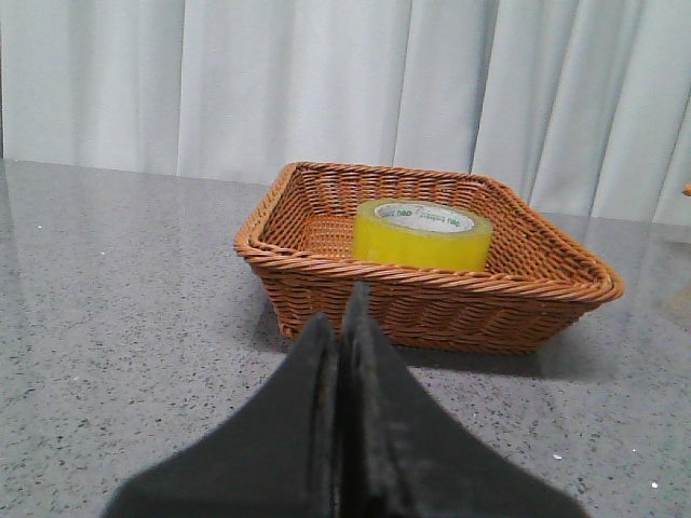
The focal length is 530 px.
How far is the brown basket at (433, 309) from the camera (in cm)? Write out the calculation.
Real size ≈ 23.9 cm
Opposite edges: (234, 243), (616, 273)
Size in the image = √((616 - 234)² + (273 - 243)²) = 383 px
Depth = focal length × real size / size in the image = 530 × 23.9 / 383 = 33.1 cm
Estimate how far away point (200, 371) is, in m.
0.30
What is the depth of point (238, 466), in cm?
6.2
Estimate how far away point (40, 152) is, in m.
0.79
